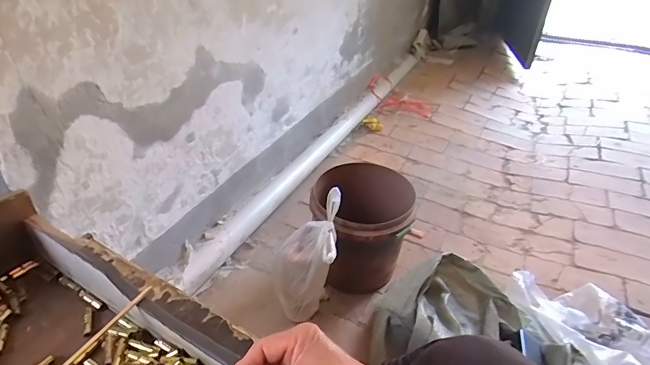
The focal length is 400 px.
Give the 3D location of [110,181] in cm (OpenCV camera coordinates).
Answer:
(-40.9, -0.3, 76.6)

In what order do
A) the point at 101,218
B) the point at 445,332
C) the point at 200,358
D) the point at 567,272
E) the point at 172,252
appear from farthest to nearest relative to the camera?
the point at 567,272
the point at 172,252
the point at 101,218
the point at 445,332
the point at 200,358

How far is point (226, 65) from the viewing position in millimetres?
953

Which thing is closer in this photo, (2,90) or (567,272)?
(2,90)

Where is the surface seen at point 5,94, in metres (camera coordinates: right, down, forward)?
(-0.445, -0.122, 0.560)

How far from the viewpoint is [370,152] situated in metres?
1.591

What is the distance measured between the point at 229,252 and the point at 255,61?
51.6 centimetres

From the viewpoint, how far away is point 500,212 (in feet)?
4.499

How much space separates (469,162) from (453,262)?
904 millimetres

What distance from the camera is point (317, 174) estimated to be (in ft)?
4.851

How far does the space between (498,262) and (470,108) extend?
1.080 meters

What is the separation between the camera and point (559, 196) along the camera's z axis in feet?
4.695

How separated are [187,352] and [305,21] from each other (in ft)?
3.277

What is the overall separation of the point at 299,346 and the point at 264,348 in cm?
3.1

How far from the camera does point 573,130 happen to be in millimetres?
1840

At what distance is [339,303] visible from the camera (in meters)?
1.022

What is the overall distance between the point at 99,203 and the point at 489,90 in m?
2.039

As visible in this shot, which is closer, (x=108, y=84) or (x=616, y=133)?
(x=108, y=84)

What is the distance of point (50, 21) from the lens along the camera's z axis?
57.8 centimetres

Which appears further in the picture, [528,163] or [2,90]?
[528,163]

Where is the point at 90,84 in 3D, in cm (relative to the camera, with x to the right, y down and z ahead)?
(-38.9, -16.3, 66.7)

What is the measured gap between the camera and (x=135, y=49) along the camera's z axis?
28.16 inches

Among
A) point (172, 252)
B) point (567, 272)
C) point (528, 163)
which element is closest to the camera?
point (172, 252)
